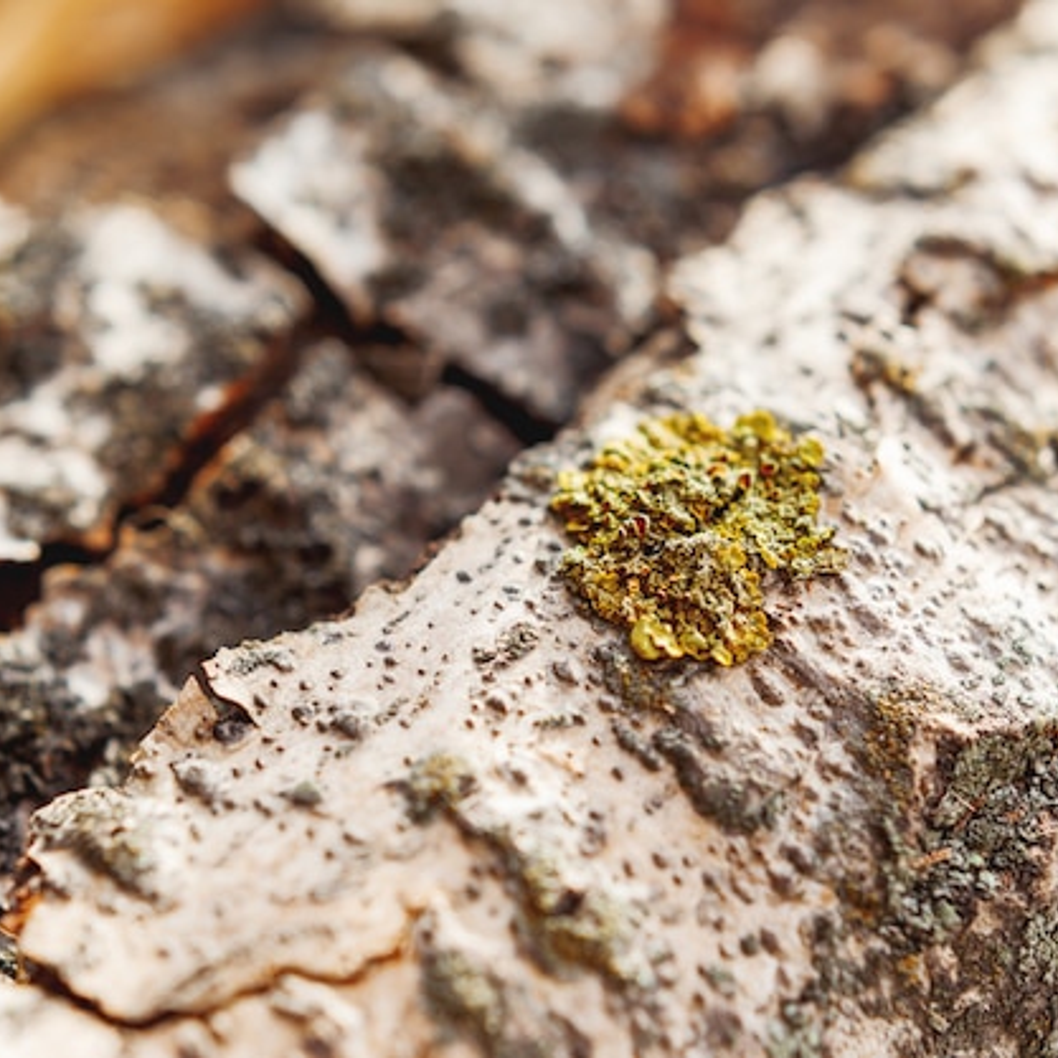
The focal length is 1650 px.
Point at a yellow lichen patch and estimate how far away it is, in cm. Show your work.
Location: (696, 531)
Edges: (569, 579), (818, 483)
Size in pixels = √((818 − 569)² + (579 − 483)²) = 267 px
Real size ≈ 1.8 cm
Depth = focal length × real size / size in pixels = 1650 × 1.8 / 267 = 11.1 cm
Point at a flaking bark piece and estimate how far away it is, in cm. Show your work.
Location: (450, 232)
Edges: (287, 120), (612, 353)
Size in pixels = √((612 − 287)² + (353 − 120)²) = 400 px
Real size ≈ 3.6 cm
Depth = focal length × real size / size in pixels = 1650 × 3.6 / 400 = 14.8 cm
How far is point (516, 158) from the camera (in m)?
0.156
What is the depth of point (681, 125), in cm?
16.5
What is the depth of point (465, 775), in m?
0.099
